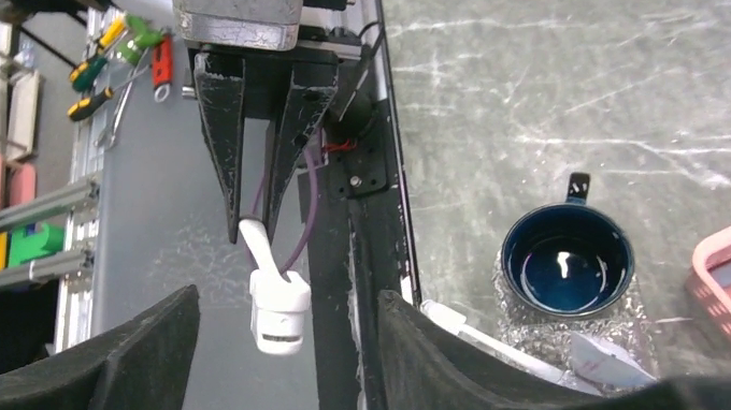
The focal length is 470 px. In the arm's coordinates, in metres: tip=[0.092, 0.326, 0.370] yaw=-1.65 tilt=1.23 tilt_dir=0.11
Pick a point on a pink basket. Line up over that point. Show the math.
Pink basket: pixel (721, 258)
Where the gripper would land: (286, 297)
Error right in the image ≈ 0.193 m
Error up in the image ≈ 0.064 m
Image right, in the arm's axes = (cos(yaw), sin(yaw)) = (cos(-1.65), sin(-1.65)) = (-0.079, -0.997)
Image up, in the arm's axes = (-sin(yaw), cos(yaw)) = (0.997, -0.079)
Move = error right × image right + error up × image up = 0.193 × (-0.079, -0.997) + 0.064 × (0.997, -0.079) = (0.049, -0.197) m
Goal = tip + move = (0.092, 0.326) + (0.049, -0.197) = (0.141, 0.129) m
Distance to move = √(0.049² + (-0.197)²) = 0.203 m
Lined up to begin with (within 0.02 m)? 0.203 ≥ 0.02, so no
